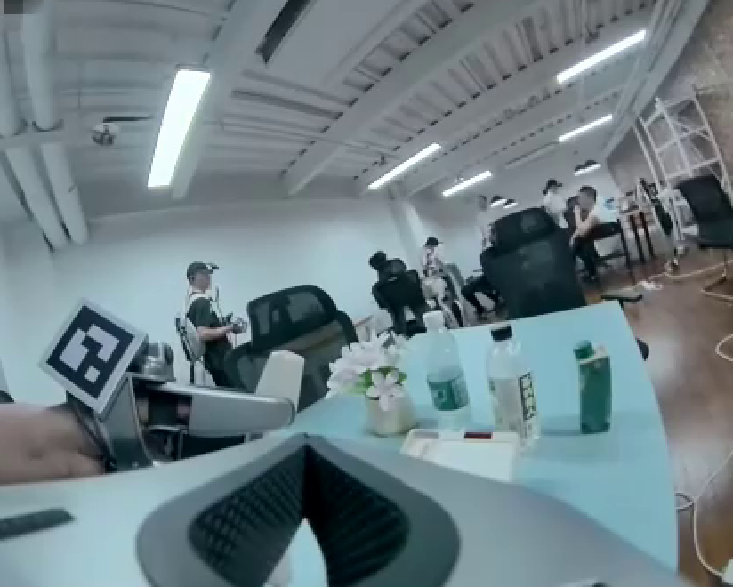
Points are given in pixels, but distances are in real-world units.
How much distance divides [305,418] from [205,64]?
2.347 meters

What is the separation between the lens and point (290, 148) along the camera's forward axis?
9.966ft

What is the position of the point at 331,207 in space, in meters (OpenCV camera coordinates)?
(-0.507, -1.335, 4.025)

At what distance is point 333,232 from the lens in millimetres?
3922

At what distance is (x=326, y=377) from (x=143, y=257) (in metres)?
2.582

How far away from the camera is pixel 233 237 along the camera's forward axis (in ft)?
9.452

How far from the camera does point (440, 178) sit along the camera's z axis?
515.8 cm

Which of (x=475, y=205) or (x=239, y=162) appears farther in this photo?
(x=475, y=205)

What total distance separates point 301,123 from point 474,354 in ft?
9.784

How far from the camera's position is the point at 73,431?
0.107 metres

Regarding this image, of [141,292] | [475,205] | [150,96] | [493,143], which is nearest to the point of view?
[150,96]

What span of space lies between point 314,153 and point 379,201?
1.920 m

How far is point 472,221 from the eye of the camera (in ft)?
17.412

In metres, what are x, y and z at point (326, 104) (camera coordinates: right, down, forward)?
(-0.352, -2.039, 2.532)

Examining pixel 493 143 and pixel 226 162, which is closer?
pixel 226 162

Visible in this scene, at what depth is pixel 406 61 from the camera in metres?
2.247

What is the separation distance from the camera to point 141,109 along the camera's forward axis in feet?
4.766

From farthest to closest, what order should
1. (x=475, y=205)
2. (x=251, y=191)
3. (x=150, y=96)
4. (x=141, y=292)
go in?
(x=475, y=205)
(x=251, y=191)
(x=141, y=292)
(x=150, y=96)

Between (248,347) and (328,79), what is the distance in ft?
6.958

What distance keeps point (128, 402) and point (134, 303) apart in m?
2.850

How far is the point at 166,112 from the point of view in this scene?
1.125 m

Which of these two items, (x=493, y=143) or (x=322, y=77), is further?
(x=493, y=143)

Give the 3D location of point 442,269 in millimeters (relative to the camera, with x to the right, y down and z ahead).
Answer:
(1265, -397, 4528)
